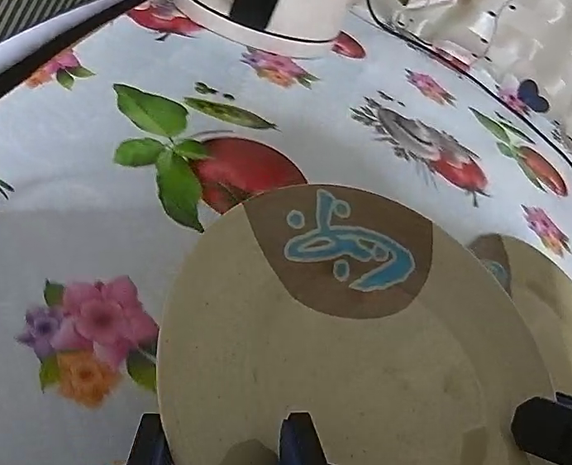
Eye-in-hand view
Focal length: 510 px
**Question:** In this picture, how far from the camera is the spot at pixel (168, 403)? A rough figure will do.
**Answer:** Around 11 centimetres

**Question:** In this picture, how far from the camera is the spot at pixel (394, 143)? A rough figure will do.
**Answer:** Around 35 centimetres

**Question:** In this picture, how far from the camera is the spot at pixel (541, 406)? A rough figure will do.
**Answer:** Around 15 centimetres

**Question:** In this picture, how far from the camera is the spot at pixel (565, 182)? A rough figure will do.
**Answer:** Around 48 centimetres

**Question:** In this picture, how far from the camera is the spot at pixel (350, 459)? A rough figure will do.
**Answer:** Around 13 centimetres

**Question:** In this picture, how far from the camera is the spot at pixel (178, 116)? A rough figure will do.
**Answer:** Around 28 centimetres

